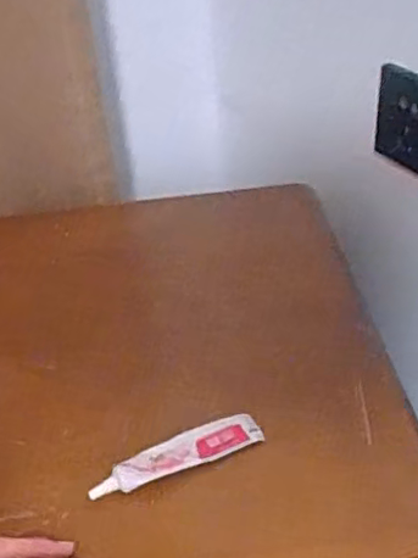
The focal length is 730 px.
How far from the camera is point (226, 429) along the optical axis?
484mm

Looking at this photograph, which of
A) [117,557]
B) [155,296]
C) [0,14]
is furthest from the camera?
[0,14]

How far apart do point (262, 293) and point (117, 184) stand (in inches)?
13.18

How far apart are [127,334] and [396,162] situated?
0.33 meters

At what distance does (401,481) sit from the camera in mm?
445

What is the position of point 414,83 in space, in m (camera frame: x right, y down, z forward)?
(0.179, -0.169, 0.644)

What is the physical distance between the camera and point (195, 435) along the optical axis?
0.48 meters

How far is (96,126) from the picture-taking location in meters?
0.92

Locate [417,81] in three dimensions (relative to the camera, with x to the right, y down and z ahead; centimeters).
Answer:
(18.1, -17.1, 64.2)

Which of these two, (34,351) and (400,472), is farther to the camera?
(34,351)

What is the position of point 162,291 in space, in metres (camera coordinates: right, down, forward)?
(-0.048, 0.014, 0.764)

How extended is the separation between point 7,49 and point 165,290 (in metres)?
0.35

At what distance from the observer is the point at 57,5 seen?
2.637ft

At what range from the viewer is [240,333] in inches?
29.77

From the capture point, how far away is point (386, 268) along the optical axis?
0.88 meters

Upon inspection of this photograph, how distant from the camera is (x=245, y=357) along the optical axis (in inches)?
30.15

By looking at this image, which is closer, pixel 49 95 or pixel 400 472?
pixel 400 472

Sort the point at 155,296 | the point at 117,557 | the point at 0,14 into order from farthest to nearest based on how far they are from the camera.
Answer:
the point at 0,14
the point at 155,296
the point at 117,557

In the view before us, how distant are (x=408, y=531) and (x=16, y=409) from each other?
54.0 cm

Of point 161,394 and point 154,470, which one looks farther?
point 161,394

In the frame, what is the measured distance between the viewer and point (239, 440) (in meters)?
0.48

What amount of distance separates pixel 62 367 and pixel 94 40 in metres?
0.36

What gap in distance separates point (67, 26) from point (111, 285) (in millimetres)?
287
